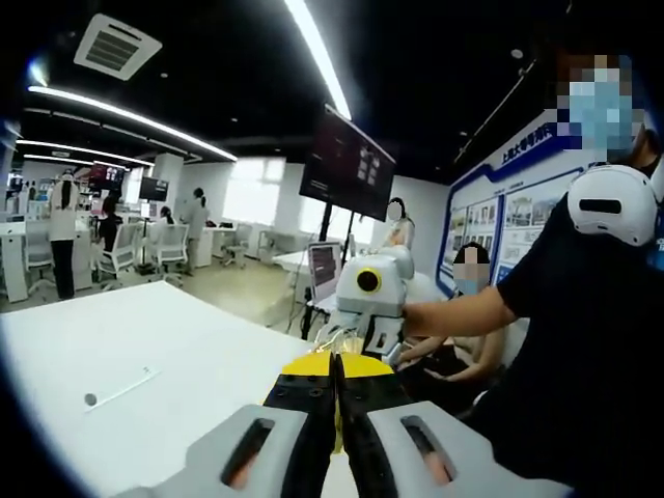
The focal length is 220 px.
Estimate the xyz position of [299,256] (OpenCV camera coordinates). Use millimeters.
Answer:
(-434, 89, 2546)

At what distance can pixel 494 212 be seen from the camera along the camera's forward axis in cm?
208.7

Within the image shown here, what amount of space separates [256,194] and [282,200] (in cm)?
73.1

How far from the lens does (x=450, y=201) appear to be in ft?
13.141

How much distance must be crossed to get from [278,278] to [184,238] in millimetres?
2028

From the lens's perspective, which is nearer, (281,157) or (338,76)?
(338,76)

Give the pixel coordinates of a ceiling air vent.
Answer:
[116,46]

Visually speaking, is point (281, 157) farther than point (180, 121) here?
Yes

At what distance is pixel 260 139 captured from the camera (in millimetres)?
4099

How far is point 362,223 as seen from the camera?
451.0cm

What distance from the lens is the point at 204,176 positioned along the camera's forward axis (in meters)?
5.245

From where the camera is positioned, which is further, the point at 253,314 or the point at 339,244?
the point at 253,314

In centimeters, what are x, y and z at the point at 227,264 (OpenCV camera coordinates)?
(-229.2, 31.4, 424.0)

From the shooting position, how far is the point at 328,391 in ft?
0.222

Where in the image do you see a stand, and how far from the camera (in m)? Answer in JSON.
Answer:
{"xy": [326, 221], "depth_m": 0.982}

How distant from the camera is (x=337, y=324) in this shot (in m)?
0.225

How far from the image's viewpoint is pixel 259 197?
5083mm

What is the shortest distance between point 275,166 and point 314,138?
4.929 meters

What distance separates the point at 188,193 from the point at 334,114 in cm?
642.8
